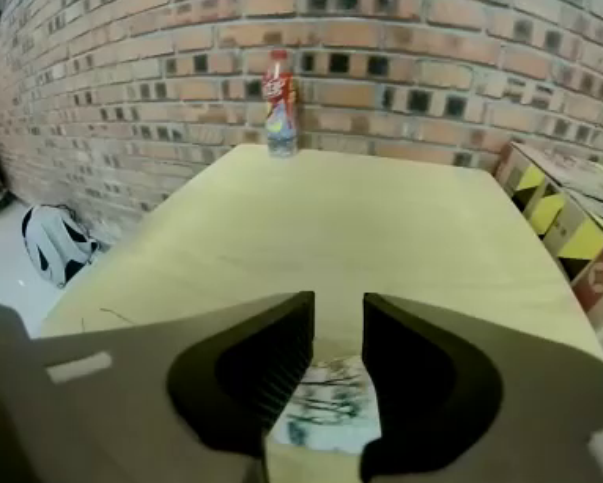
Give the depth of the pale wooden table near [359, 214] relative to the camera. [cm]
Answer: I'd estimate 31.3 centimeters.
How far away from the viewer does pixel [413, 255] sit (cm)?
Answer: Roughly 25.5 centimeters.
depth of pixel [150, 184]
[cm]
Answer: The depth is 72.2 centimeters.
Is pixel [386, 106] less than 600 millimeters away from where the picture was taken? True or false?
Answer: true
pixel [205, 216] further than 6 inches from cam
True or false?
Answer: true
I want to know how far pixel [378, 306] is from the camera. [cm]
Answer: About 9.4 centimeters from the camera.
